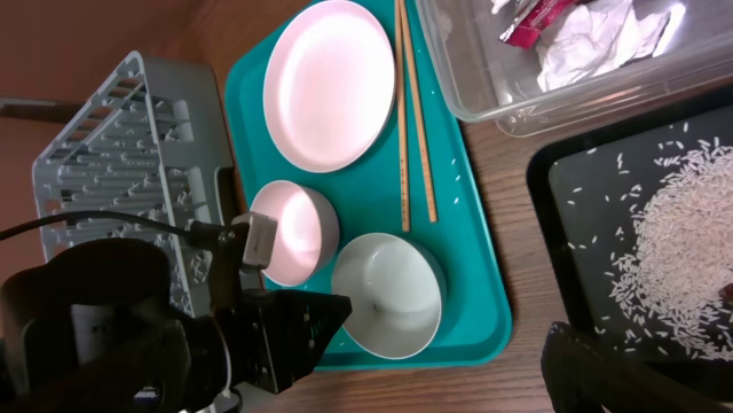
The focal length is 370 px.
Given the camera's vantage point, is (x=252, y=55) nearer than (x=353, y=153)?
No

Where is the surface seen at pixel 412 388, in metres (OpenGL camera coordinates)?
(0.053, -0.196, -0.395)

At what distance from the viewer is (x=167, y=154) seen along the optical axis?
471mm

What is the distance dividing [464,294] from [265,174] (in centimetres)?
29.9

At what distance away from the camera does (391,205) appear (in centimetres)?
39.2

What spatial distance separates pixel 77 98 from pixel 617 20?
0.987 metres

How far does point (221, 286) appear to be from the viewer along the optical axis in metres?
0.286

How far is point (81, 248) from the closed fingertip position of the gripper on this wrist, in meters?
0.183

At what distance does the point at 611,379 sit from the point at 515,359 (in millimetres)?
299

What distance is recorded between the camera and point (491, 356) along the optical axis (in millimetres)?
330

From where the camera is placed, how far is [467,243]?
348mm

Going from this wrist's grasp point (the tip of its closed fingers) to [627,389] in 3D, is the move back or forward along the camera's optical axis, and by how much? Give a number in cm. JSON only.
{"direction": "back", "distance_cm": 2.9}

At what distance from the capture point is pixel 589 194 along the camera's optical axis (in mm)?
293

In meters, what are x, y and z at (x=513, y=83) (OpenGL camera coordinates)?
(0.129, 0.104, -0.317)

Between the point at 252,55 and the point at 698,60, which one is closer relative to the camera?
the point at 698,60

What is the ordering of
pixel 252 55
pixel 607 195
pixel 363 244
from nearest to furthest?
pixel 607 195 < pixel 363 244 < pixel 252 55

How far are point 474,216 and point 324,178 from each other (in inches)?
7.20

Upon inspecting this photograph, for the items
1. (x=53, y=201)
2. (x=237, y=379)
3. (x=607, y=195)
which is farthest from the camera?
(x=53, y=201)

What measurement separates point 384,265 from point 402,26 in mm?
244

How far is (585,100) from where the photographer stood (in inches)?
11.24

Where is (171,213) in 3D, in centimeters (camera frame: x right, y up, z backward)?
(-23.6, -1.1, -45.5)

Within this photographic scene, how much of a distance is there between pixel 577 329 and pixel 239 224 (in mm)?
284

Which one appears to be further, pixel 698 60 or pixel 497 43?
pixel 497 43

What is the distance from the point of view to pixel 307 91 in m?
0.442

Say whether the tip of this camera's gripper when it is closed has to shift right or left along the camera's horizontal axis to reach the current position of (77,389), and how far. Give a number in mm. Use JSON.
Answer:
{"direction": "left", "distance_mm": 47}

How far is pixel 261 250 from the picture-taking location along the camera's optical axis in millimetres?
293

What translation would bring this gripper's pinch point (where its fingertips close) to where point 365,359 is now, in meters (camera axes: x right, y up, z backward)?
(0.003, -0.137, -0.318)
